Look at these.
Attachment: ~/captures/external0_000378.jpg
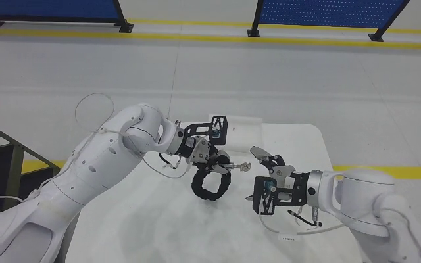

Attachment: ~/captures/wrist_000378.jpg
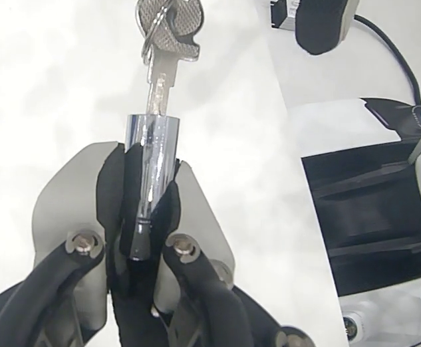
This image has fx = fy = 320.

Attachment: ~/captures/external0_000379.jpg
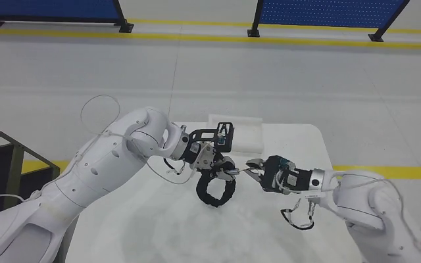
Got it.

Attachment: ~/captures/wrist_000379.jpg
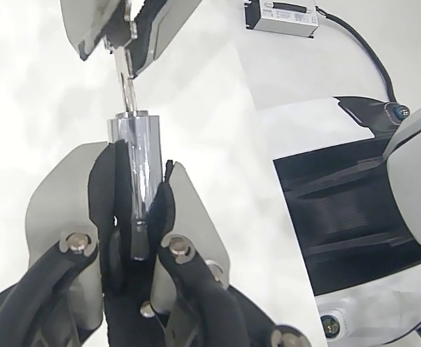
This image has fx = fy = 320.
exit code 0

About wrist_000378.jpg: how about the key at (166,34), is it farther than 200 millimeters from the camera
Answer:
no
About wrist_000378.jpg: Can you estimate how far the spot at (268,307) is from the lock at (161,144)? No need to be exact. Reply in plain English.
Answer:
Approximately 350 millimeters.
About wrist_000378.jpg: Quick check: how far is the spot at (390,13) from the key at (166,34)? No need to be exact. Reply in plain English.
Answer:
~1795 millimeters
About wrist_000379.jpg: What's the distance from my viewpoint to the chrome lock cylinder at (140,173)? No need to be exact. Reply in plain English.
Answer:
I'd say 105 millimeters.
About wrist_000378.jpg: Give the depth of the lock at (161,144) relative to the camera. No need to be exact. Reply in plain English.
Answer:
Estimated at 110 millimeters.
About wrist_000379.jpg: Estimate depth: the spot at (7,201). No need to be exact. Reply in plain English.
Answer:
I'd say 332 millimeters.
